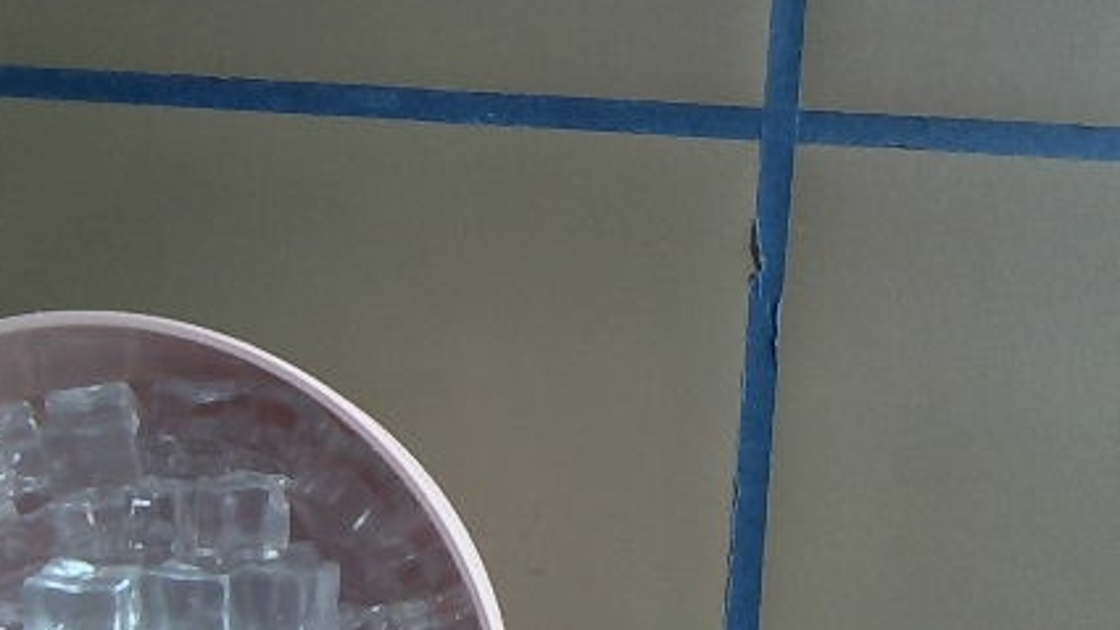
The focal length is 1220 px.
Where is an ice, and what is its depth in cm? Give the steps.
Position in the image: (80, 607)
Edge pixels: (24, 609), (135, 613)
Size in the image = sqrt((135 - 24)**2 + (613 - 609)**2) = 111 px
True size ~ 2.9 cm
Distance = focal length * true size / size in the image = 1220 * 2.9 / 111 = 31.9 cm
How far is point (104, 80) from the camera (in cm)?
38.0
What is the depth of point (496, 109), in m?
0.372
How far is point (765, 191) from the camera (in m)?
0.366
